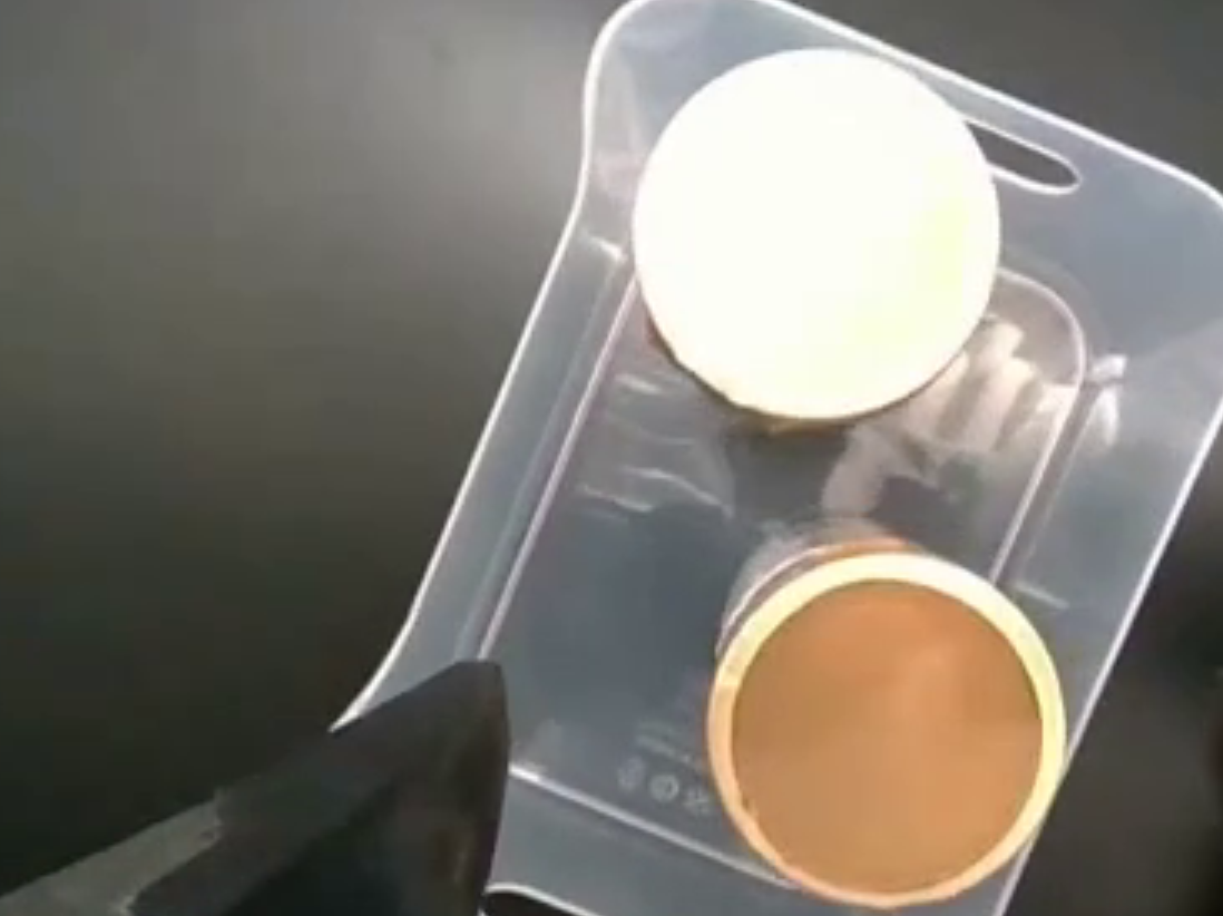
<question>What 3D move in camera directions (left/right, up/down, forward/back) takes the tan-lidded jar at pixel [887, 727] to the position of the white-capped jar at pixel [810, 232]?
A. 0.01 metres to the left, 0.08 metres down, 0.01 metres back
B. 0.01 metres to the left, 0.08 metres up, 0.01 metres back</question>
<answer>B</answer>
<question>is a 0.024 metres opening between the fingers wide enough for the tan-lidded jar at pixel [887, 727]?
A. No
B. Yes</question>
<answer>A</answer>
